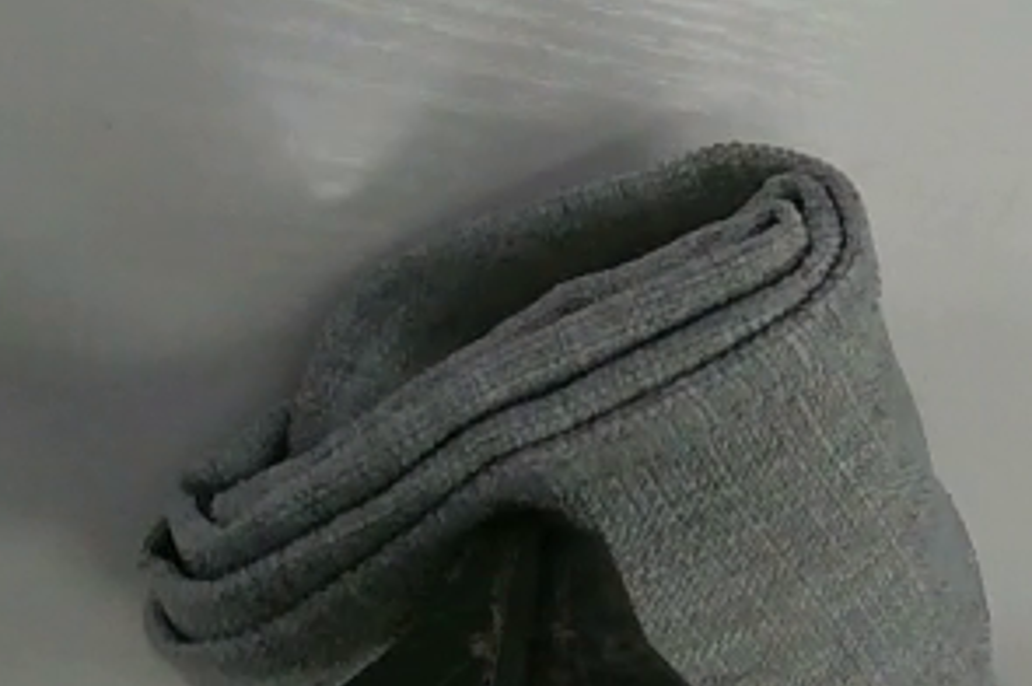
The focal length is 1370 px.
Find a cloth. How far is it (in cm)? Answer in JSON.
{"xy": [645, 355], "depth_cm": 14.2}
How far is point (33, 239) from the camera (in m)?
0.131
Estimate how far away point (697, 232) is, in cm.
15.2
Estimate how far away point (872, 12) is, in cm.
16.2
